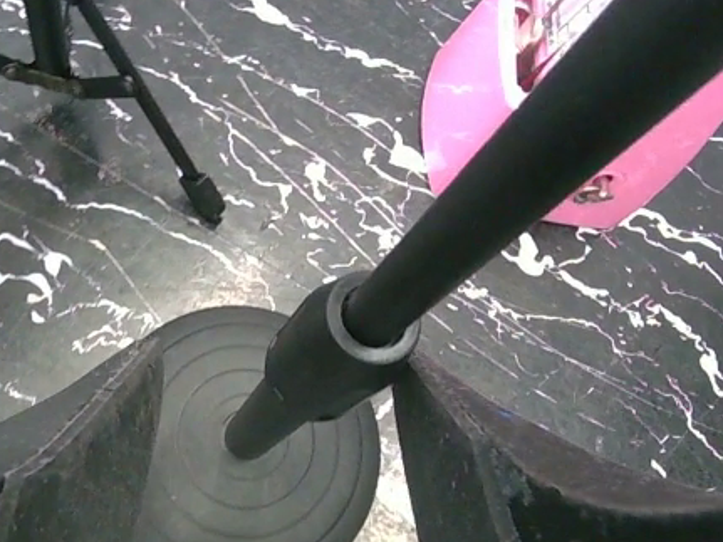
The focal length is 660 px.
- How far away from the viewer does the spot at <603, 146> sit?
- 6.4 centimetres
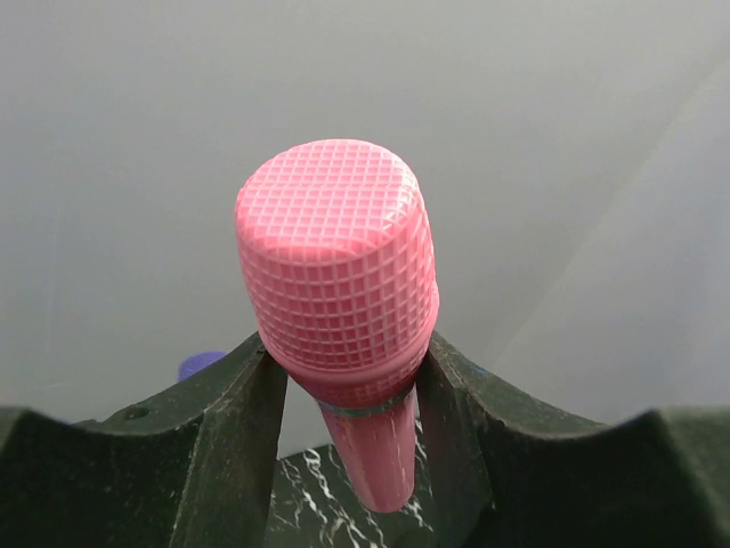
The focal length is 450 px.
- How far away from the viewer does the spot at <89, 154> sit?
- 32.6 centimetres
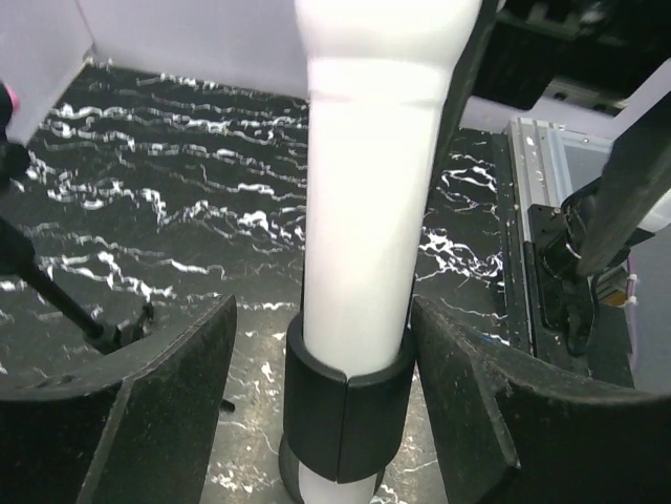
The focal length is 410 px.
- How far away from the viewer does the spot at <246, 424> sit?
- 43.5 centimetres
